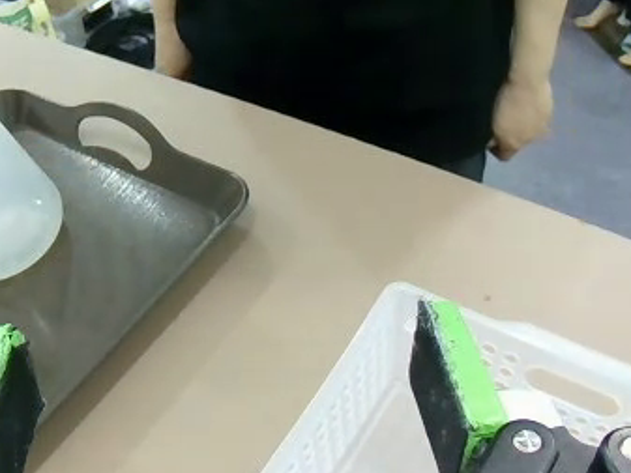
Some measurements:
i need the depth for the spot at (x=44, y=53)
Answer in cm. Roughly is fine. 64 cm
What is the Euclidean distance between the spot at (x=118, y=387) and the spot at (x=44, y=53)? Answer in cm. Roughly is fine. 40 cm
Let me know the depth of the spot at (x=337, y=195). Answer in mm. 494 mm
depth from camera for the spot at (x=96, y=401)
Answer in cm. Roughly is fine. 38 cm
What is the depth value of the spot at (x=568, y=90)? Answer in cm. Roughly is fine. 187 cm
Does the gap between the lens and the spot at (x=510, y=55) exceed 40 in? Nope
